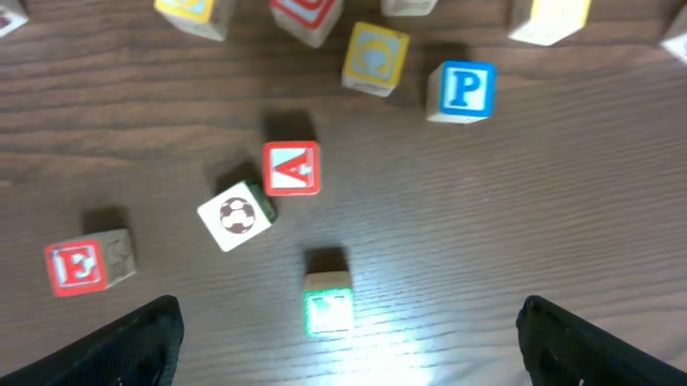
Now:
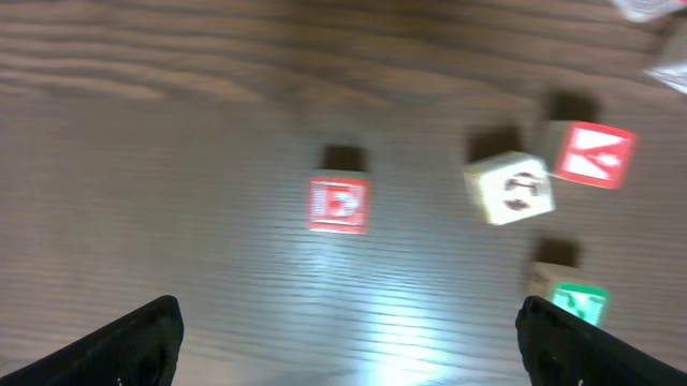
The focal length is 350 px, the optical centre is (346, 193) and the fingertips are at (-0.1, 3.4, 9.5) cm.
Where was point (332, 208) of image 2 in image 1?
[74, 271]
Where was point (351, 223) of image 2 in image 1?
[93, 281]
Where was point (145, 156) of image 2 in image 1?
out of view
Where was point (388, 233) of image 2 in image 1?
[156, 279]
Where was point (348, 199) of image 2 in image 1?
[84, 260]
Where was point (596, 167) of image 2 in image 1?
[294, 179]
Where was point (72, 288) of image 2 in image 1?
out of view
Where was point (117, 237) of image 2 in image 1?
out of view
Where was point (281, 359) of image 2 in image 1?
out of view
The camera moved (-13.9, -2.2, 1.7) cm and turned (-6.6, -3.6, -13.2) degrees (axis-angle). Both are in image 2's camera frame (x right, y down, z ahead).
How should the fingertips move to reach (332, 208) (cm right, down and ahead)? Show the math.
Same point in image 1: (74, 271)
Lens distortion: small
With the camera's turn undone = (74, 271) rotated by (6.6, 3.6, 13.2) degrees = (104, 170)
Shift in x = 104 - 332 = -228 px
Pixels from centre = 104 - 346 = -242 px
Depth = (focal length × move right - pixels from centre × move ahead) / shift = (350 × (-13.9) - (-242) × 1.7) / (-228) = (-4865 - (-411.4)) / (-228) = -4453.6 / (-228) = 19.5 cm
Right of the camera = (x - centre x) × depth / focal length = (332 - 346) × 19.5 / 350 = -0.8 cm
Down from the camera = (y - centre y) × depth / focal length = (208 - 193) × 19.5 / 350 = 0.8 cm
Offset = (right, down, depth) - fingertips = (-0.8, 0.8, 19.5) - (-0.1, 3.4, 9.5) = (-0.7, -2.6, 10.0) cm
Between the fingers? no
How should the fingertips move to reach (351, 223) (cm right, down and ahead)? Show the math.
Same point in image 1: (93, 281)
Lens distortion: small
With the camera's turn undone = (93, 281) rotated by (6.6, 3.6, 13.2) degrees = (120, 183)
Shift in x = 120 - 351 = -231 px
Pixels from centre = 120 - 346 = -226 px
Depth = (focal length × move right - pixels from centre × move ahead) / shift = (350 × (-13.9) - (-226) × 1.7) / (-231) = (-4865 - (-384.2)) / (-231) = -4480.8 / (-231) = 19.4 cm
Right of the camera = (x - centre x) × depth / focal length = (351 - 346) × 19.4 / 350 = 0.3 cm
Down from the camera = (y - centre y) × depth / focal length = (223 - 193) × 19.4 / 350 = 1.7 cm
Offset = (right, down, depth) - fingertips = (0.3, 1.7, 19.4) - (-0.1, 3.4, 9.5) = (0.4, -1.7, 9.9) cm
Between the fingers? no
